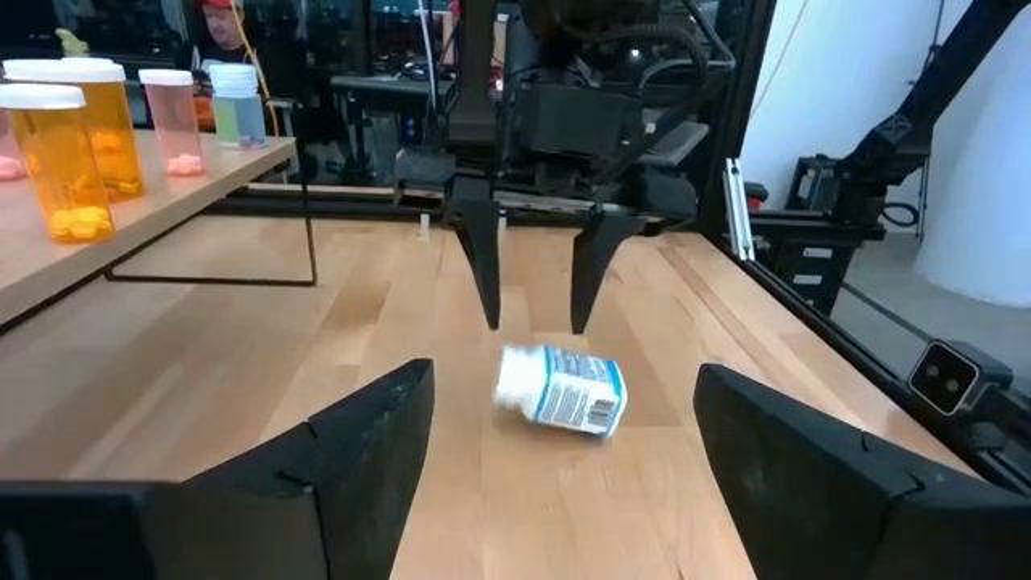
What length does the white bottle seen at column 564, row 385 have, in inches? 3 inches
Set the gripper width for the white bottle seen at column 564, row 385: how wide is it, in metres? 0.05 metres
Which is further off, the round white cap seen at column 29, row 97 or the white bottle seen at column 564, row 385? The white bottle
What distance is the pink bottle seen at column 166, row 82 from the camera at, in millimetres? 334 millimetres
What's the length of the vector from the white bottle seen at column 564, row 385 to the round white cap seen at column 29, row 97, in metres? 0.29 metres
